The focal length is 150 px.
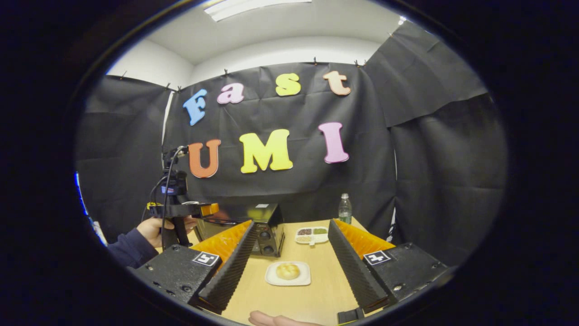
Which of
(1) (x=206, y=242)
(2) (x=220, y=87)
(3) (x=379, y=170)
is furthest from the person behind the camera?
(2) (x=220, y=87)

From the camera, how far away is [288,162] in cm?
93.0

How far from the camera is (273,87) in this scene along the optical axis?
0.970 meters

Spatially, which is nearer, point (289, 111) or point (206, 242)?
point (206, 242)

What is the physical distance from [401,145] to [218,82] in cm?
156.8

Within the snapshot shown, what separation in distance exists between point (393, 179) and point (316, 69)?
46.34 inches

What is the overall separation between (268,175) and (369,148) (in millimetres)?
719

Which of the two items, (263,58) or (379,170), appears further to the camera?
(263,58)

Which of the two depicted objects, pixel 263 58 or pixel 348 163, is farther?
pixel 263 58

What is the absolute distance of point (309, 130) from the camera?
0.940 metres

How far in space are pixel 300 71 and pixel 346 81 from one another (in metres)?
0.394

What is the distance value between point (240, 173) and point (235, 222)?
56.7cm

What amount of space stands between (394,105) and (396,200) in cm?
76.6

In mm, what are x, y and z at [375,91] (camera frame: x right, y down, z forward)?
(691, -693, 877)

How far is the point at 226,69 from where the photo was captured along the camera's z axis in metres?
1.009

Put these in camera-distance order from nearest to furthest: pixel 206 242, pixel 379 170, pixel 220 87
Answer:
pixel 206 242, pixel 379 170, pixel 220 87

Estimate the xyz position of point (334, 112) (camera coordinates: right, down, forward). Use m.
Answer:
(0.303, -0.428, 0.932)

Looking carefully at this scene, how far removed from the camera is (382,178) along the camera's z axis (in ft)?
2.775

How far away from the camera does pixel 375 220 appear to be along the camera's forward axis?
33.53 inches

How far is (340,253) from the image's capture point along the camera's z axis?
0.098 meters

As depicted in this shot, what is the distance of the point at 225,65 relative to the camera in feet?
3.471

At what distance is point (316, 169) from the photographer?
0.901 meters

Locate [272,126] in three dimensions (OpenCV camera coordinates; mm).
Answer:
(-135, -309, 969)
